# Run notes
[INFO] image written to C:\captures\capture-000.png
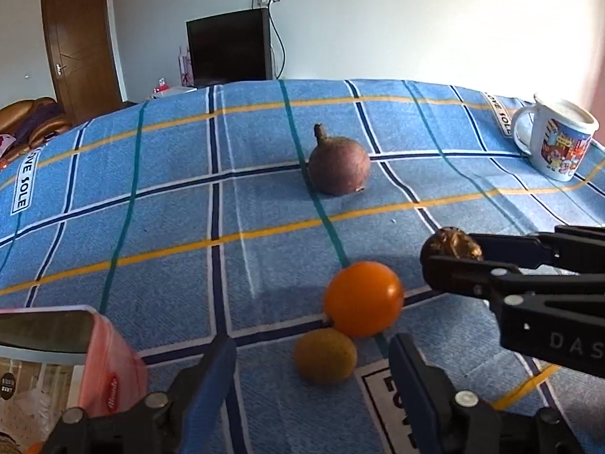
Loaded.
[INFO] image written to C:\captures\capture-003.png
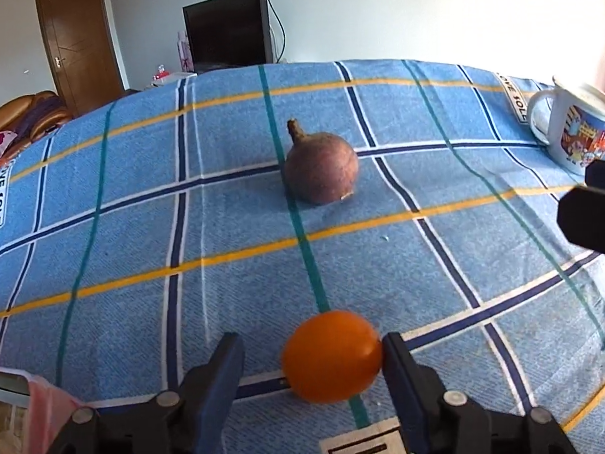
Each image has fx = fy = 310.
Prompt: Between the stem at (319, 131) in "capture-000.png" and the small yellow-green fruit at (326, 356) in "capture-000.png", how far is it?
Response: Just about 16.4cm.

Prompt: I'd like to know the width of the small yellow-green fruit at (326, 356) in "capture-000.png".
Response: The small yellow-green fruit at (326, 356) in "capture-000.png": about 2.7cm.

